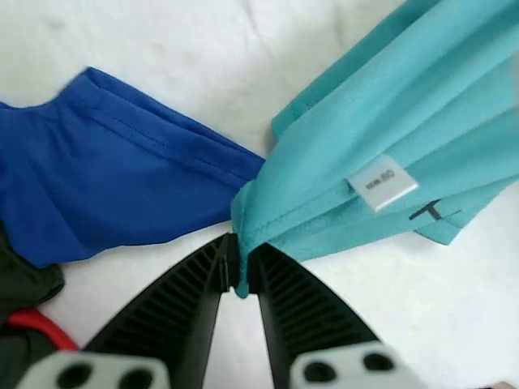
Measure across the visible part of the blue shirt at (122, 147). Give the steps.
Physical span ≈ 8.5 cm
Opposite edges: (107, 74), (143, 244)
Apparent span = √((143 - 107)² + (244 - 74)²) = 174 px
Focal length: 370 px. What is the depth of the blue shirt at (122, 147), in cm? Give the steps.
Depth = focal length · physical span / apparent span = 370 · 8.5 / 174 = 18.1 cm
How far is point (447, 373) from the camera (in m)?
0.196
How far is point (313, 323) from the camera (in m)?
0.089
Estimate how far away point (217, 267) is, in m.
0.115
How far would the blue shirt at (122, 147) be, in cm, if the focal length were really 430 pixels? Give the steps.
Depth = focal length · physical span / apparent span = 430 · 8.5 / 174 = 21.0 cm
